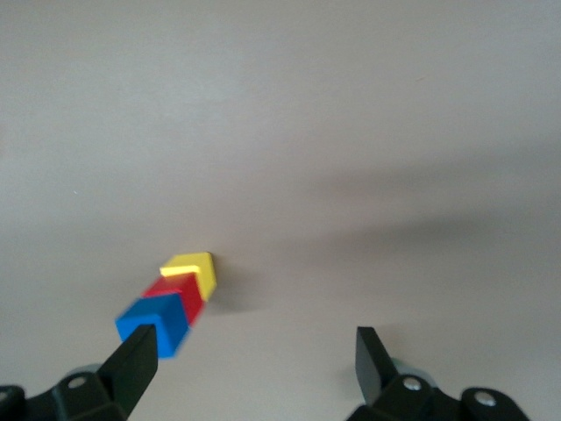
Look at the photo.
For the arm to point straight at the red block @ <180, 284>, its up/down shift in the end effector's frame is 4.8 cm down.
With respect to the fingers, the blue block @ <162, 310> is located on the left.
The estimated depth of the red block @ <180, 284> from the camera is 38.5 cm.
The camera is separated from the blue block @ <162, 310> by 33.1 cm.
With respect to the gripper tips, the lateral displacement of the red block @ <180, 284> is 10.4 cm left.
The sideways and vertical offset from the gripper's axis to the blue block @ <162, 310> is 10.6 cm left and 5.7 cm down.
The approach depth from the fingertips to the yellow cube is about 26.6 cm.
